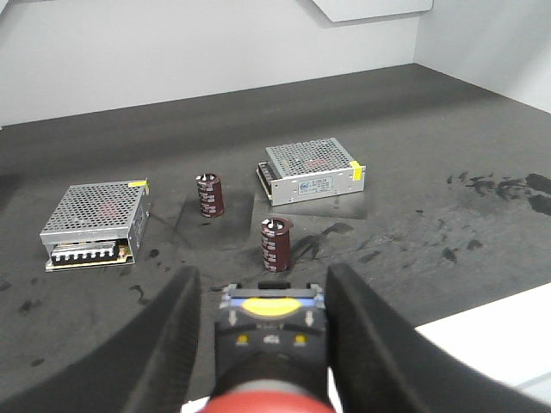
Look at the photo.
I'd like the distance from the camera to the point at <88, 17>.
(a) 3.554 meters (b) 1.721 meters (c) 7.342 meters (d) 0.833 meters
d
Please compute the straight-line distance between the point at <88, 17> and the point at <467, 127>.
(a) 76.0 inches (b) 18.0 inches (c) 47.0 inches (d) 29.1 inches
d
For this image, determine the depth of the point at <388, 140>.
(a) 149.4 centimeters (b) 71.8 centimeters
b
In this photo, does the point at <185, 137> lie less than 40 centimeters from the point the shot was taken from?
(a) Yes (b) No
b
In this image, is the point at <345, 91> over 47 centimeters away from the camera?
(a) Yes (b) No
a
